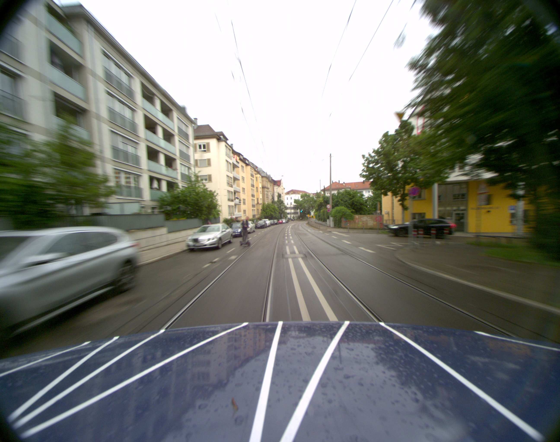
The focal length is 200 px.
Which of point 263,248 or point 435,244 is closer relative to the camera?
point 263,248

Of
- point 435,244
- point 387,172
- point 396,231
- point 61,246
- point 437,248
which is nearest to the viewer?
point 61,246

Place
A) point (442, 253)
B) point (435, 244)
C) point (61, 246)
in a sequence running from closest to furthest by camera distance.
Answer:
point (61, 246) < point (442, 253) < point (435, 244)

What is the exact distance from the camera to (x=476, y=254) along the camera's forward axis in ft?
31.5

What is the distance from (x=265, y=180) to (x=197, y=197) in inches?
2111

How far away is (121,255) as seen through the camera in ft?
15.3

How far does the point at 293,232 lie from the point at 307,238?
23.3 ft

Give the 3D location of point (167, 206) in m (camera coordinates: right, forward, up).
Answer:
(-11.08, 19.27, 1.66)

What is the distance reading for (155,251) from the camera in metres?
11.7

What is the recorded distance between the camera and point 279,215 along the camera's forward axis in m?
75.5

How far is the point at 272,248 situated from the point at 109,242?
7.79m

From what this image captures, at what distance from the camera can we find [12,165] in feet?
23.9

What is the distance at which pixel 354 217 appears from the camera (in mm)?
24410

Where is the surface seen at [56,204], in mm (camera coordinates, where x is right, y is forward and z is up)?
(-8861, 7739, 738)

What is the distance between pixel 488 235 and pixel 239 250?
1094 inches

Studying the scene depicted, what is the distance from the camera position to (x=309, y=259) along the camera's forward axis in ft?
27.5

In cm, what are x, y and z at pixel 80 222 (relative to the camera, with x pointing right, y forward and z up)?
(-829, 810, 3)

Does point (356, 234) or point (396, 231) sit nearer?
point (396, 231)

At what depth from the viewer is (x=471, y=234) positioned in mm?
22748

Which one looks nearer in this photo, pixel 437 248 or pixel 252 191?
pixel 437 248

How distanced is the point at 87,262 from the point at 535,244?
1185 cm

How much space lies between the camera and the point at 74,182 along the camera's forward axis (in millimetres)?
8358

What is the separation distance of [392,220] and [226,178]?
28866 millimetres
